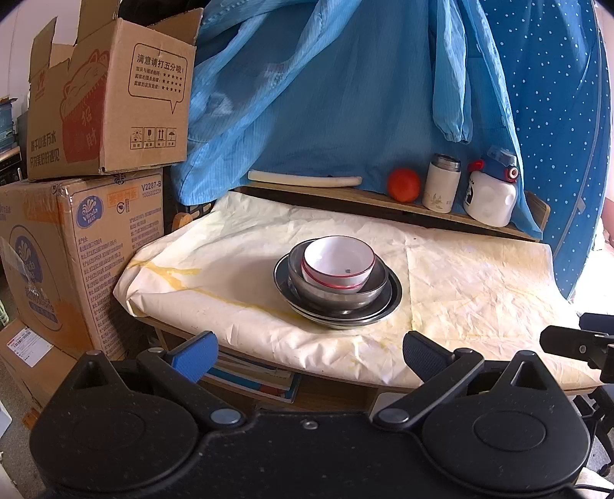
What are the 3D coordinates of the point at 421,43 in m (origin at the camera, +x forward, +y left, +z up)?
(0.380, -0.205, 0.408)

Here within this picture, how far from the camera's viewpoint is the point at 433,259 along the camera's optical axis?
49.2 cm

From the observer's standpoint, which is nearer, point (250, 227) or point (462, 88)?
point (462, 88)

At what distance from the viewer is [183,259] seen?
406mm

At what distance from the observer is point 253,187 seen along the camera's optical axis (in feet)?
1.936

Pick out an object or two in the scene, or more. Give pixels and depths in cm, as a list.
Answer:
- bench (480, 280): 44.0 cm
- white bowl (338, 265): 34.9 cm
- steel plate (392, 303): 34.2 cm

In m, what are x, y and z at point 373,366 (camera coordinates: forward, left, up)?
(0.273, -0.064, -0.102)

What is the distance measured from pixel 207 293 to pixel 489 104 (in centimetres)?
61.5

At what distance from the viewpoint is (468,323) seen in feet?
1.154

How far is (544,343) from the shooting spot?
14.0 cm

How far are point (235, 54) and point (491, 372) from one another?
49.4 cm

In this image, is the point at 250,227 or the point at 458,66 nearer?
the point at 458,66

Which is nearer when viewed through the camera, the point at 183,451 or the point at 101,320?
the point at 183,451

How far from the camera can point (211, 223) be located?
529 millimetres

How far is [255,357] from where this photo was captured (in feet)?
0.943

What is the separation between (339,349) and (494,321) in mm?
246

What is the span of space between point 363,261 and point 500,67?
49.3cm

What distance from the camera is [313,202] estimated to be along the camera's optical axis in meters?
0.609
